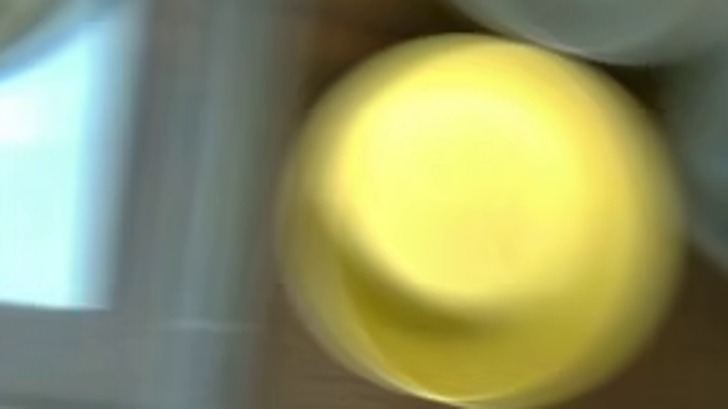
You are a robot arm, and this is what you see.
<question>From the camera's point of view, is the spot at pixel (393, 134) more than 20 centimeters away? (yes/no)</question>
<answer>yes</answer>
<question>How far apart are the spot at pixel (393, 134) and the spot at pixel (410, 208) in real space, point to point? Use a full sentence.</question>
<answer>From the spot at pixel (393, 134) to the spot at pixel (410, 208) it is 3 centimeters.</answer>
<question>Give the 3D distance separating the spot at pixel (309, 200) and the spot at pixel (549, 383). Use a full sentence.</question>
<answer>Measured point to point, the spot at pixel (309, 200) and the spot at pixel (549, 383) are 11 centimeters apart.</answer>
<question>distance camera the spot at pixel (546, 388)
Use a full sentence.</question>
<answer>The distance from the camera to the spot at pixel (546, 388) is 31 centimeters.</answer>
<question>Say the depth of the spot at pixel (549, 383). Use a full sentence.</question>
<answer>The distance from the camera to the spot at pixel (549, 383) is 31 centimeters.</answer>
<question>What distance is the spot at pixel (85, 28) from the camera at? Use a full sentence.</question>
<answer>The spot at pixel (85, 28) sits 31 centimeters from the camera.</answer>
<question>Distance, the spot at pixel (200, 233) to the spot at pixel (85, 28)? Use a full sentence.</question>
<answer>Taking depth into account, the spot at pixel (200, 233) and the spot at pixel (85, 28) are 8 centimeters apart.</answer>
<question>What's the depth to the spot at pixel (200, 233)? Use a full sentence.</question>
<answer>The camera depth at the spot at pixel (200, 233) is 32 centimeters.</answer>
